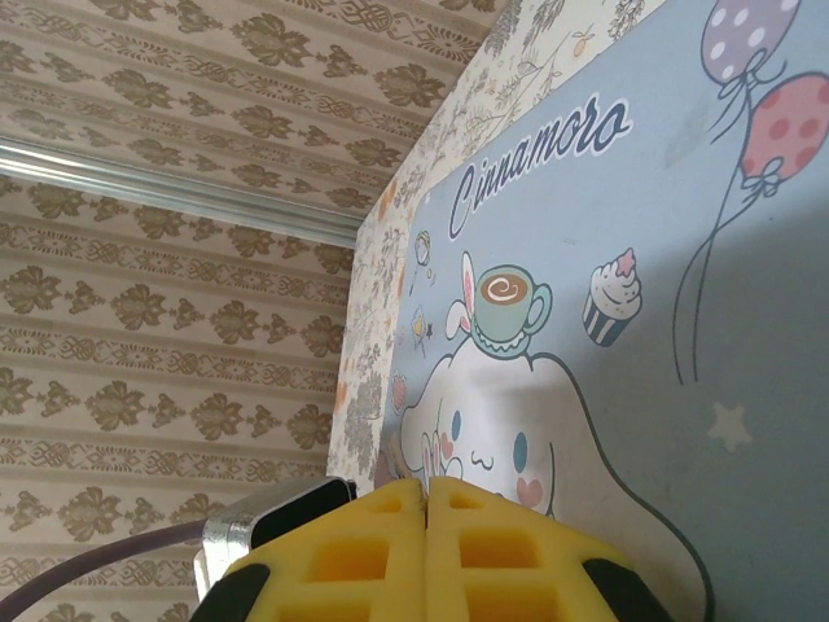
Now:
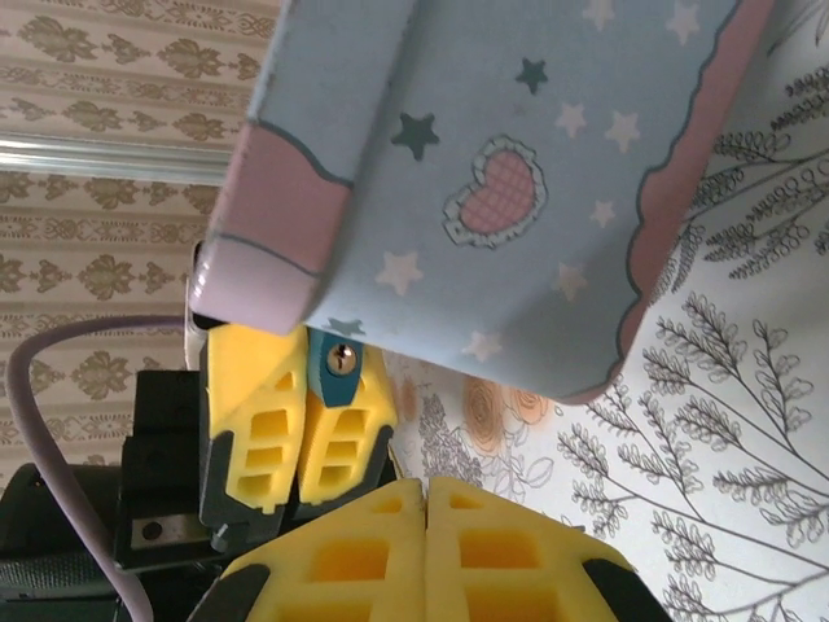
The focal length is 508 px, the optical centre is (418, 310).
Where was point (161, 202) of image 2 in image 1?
[204, 239]
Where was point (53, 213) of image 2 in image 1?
[99, 235]
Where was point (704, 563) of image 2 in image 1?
out of view
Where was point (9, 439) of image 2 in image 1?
[14, 459]
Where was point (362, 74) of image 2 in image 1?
out of view
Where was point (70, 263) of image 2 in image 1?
[106, 288]
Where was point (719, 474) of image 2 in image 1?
out of view
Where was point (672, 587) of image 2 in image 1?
out of view
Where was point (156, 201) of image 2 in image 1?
[199, 237]
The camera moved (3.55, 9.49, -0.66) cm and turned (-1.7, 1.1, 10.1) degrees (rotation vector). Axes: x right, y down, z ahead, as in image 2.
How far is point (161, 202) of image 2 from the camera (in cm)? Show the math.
In image 1: (204, 239)
Lens distortion: small
Corrected for the turn = (204, 239) rotated by (1.7, -1.1, -10.1) degrees = (181, 263)
Parallax in y = 263 − 202 = 61 px
Pixels from centre = 263 − 310 = -47 px
Depth = (focal length × move down − pixels from centre × move ahead) / parallax = (508 × 9.49 − (-47) × (-0.66)) / 61 = (4820.92 − 31.02) / 61 = 4789.9 / 61 = 78.5 cm
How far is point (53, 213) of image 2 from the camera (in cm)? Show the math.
In image 1: (99, 235)
Lens distortion: small
Corrected for the turn = (99, 235) rotated by (1.7, -1.1, -10.1) degrees = (74, 278)
Parallax in y = 278 − 213 = 65 px
Pixels from centre = 278 − 310 = -32 px
Depth = (focal length × move down − pixels from centre × move ahead) / parallax = (508 × 9.49 − (-32) × (-0.66)) / 65 = (4820.92 − 21.12) / 65 = 4799.8 / 65 = 73.8 cm
